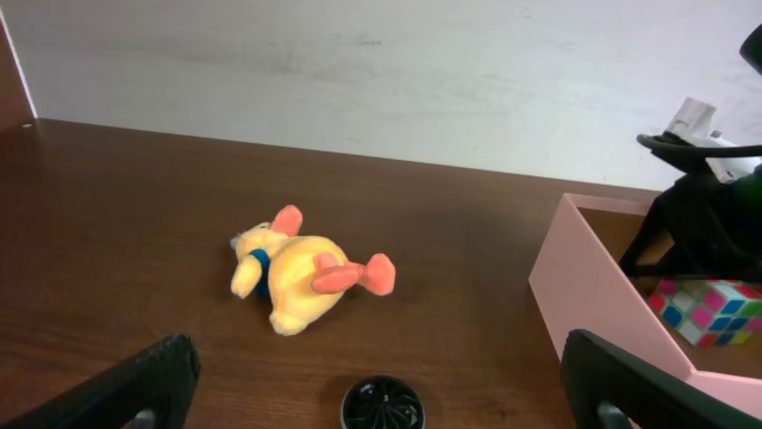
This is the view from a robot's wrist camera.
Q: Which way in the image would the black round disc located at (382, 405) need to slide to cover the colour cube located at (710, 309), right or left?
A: right
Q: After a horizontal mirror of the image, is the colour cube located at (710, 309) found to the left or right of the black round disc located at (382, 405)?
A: left
